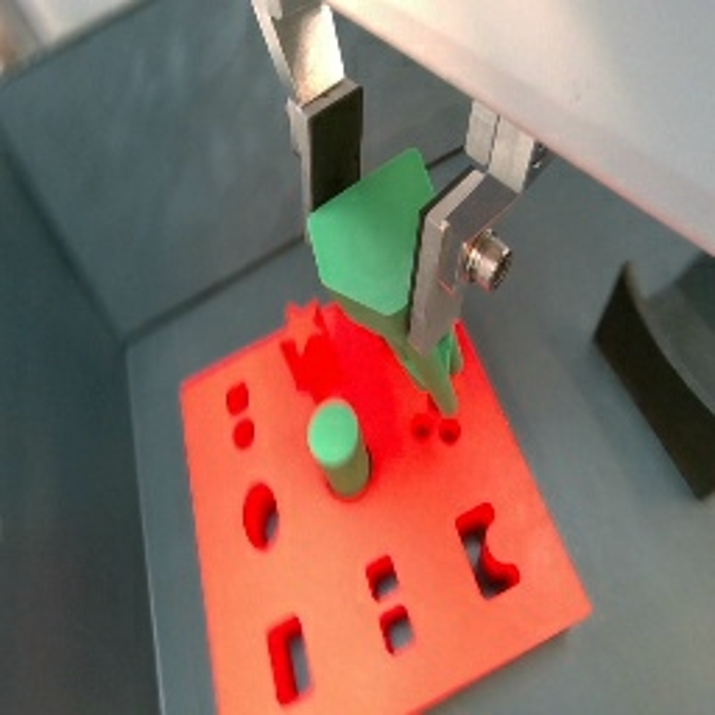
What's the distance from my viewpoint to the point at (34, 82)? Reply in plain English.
Close to 406 mm.

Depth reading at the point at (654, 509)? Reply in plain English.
Around 315 mm.

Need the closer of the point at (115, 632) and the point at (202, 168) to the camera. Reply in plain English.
The point at (115, 632) is in front.

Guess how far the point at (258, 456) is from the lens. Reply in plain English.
It's roughly 334 mm from the lens.

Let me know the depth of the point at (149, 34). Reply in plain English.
It's 411 mm away.

